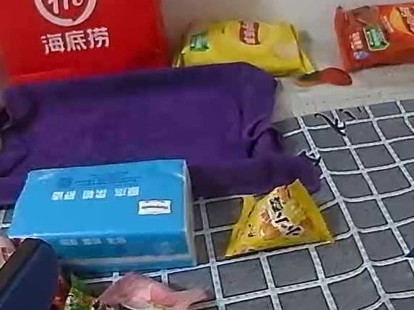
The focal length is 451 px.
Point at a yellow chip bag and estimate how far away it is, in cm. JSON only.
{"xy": [246, 47], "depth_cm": 60.8}
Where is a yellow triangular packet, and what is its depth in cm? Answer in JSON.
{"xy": [283, 222], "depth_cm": 35.7}
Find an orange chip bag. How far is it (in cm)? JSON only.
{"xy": [396, 36], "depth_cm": 63.0}
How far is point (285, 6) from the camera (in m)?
0.68
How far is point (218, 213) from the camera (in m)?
0.41
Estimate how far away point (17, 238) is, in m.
0.32
